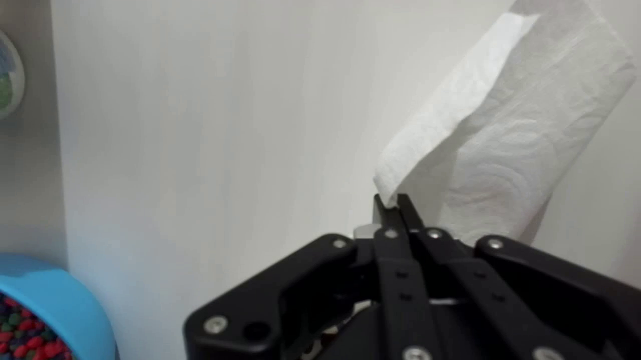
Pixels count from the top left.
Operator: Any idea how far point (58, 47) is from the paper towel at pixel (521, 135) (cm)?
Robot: 25.0
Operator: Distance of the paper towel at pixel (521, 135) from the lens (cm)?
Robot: 16.4
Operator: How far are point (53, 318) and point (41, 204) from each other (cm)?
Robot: 9.0
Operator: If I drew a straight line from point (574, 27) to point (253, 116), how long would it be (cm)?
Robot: 16.4
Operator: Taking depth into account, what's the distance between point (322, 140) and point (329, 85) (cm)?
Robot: 3.3
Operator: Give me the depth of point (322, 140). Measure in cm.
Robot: 22.5
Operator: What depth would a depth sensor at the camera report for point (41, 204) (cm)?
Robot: 23.0
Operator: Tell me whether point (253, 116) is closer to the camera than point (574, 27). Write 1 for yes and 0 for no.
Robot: 0
